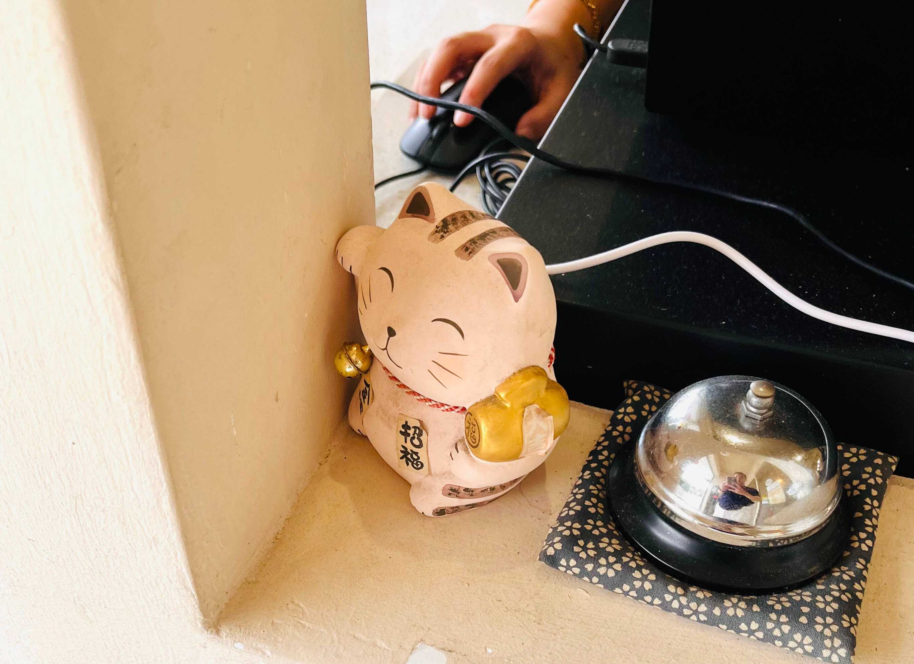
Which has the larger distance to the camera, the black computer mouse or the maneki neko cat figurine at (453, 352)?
black computer mouse
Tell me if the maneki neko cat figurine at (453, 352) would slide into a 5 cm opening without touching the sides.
No.
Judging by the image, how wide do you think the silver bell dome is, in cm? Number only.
7.5
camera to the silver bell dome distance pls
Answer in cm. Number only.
44.4
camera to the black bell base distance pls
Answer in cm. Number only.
45.0
